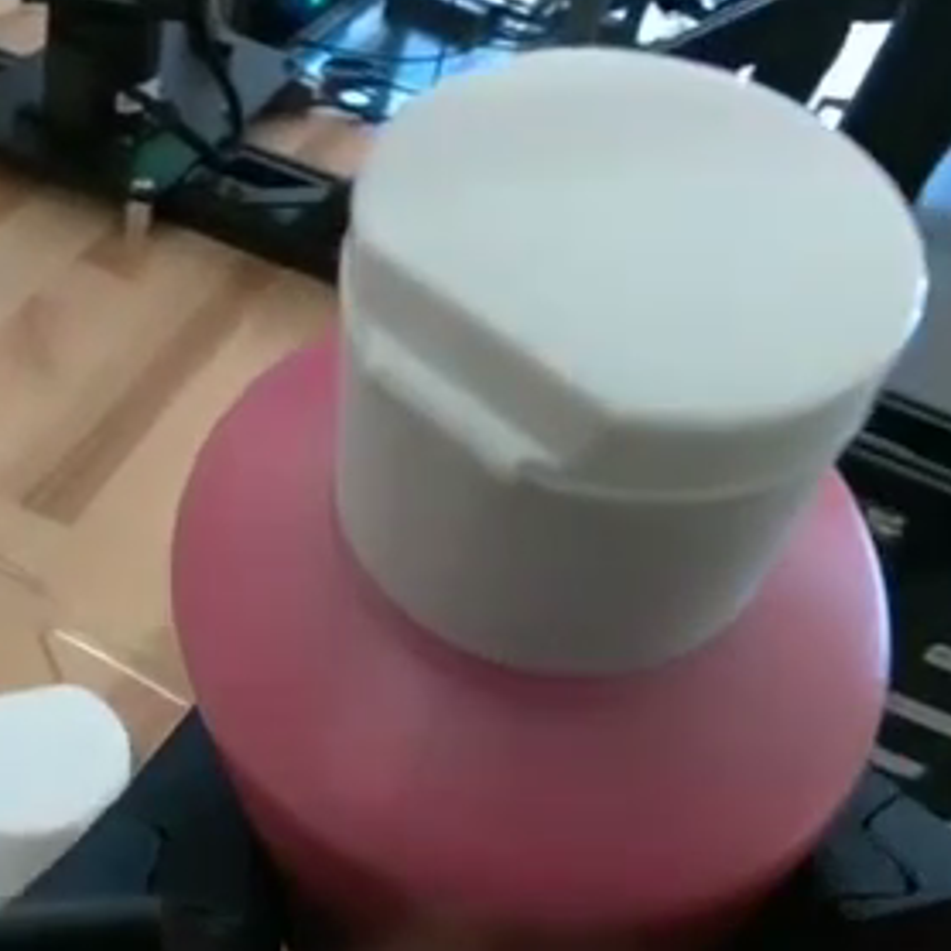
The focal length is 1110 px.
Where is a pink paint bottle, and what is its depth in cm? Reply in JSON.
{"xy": [531, 682], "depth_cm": 7.2}
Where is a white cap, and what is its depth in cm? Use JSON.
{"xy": [631, 289], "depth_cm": 5.7}
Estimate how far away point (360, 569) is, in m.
0.076
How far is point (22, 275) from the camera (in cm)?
52.6
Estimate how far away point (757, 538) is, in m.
0.063
